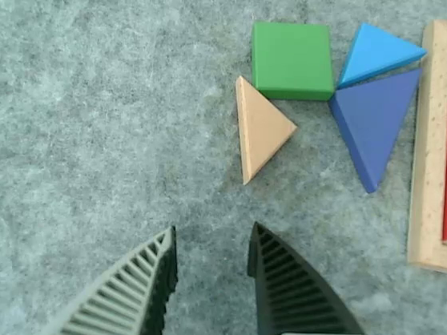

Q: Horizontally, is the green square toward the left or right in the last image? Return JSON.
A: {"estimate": "right"}
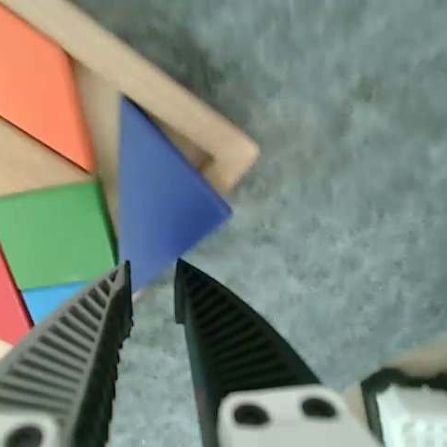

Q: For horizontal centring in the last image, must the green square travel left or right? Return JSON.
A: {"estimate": "right"}
